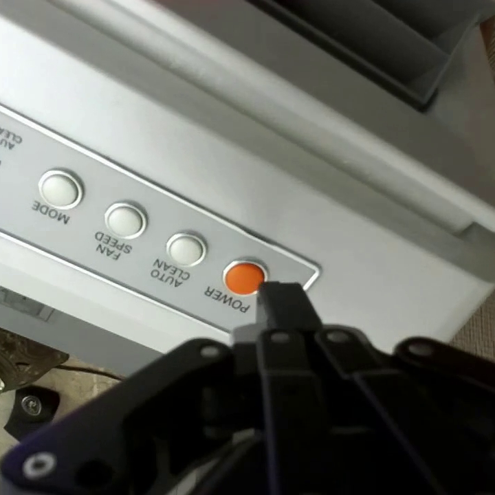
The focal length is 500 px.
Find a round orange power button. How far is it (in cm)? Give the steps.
Location: (244, 276)
Opposite edges: (223, 278), (266, 278)
Size in the image = 266 - 223 = 43 px
Real size ≈ 1.7 cm
Distance = focal length · real size / size in the image = 500 · 1.7 / 43 = 19.8 cm
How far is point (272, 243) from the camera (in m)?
0.190
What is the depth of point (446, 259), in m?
0.195
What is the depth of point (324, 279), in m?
0.199
